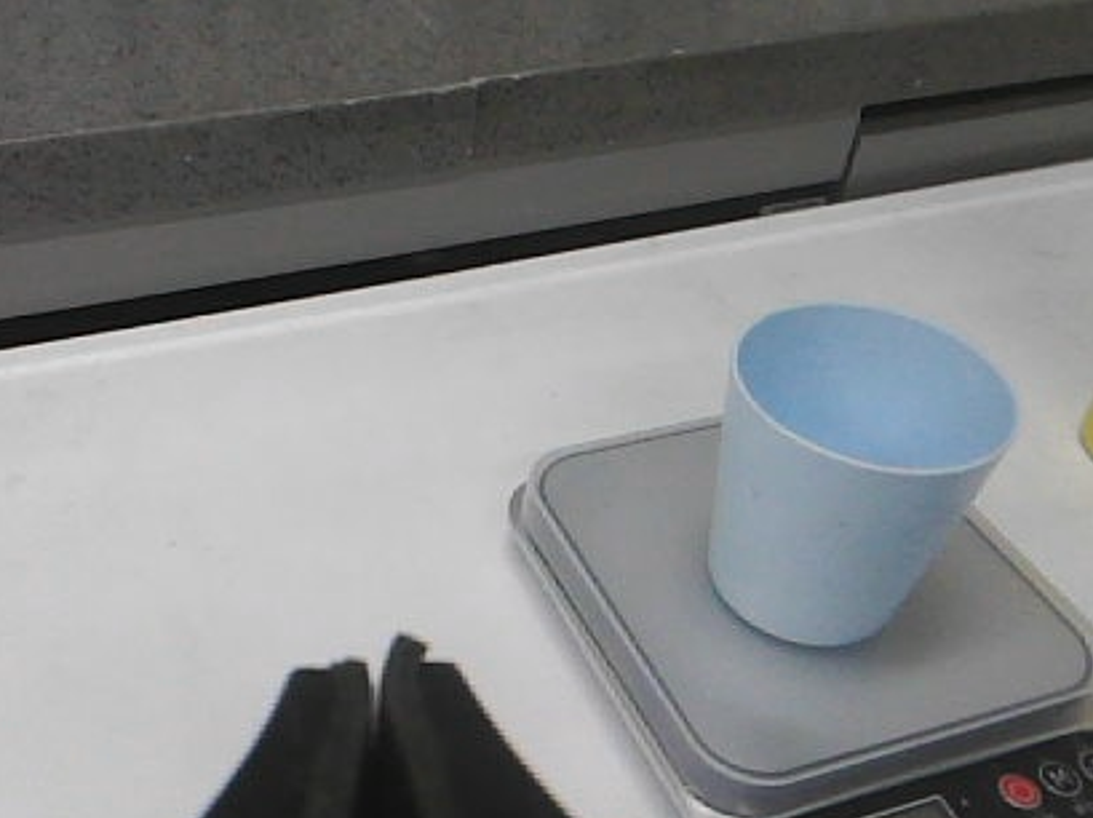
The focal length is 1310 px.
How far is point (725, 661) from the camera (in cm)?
39.4
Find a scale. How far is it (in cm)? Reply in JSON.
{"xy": [931, 808], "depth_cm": 37.7}
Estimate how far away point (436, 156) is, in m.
0.565
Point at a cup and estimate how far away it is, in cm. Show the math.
Location: (869, 426)
Edges: (831, 646), (887, 311)
Size in the image = √((887 - 831)² + (646 - 311)²) = 340 px
Actual size ≈ 10.1 cm
Distance = focal length · actual size / size in the image = 1310 · 10.1 / 340 = 38.9 cm
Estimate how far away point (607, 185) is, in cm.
62.5
